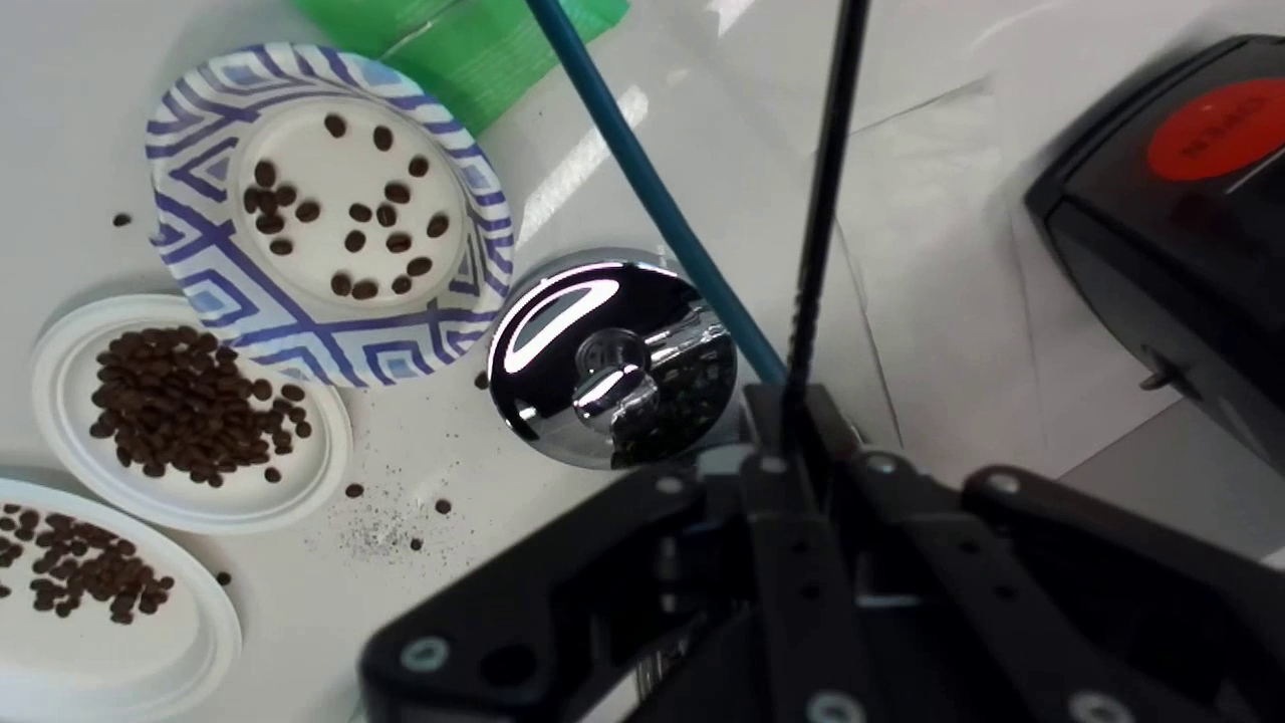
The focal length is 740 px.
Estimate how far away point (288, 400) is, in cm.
38.5
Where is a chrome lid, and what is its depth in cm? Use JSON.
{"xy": [613, 352], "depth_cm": 37.1}
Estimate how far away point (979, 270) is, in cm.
37.7
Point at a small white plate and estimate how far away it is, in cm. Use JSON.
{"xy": [252, 505], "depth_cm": 41.6}
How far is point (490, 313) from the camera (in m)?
0.329
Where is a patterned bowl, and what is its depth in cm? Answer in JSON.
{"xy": [301, 108], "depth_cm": 30.8}
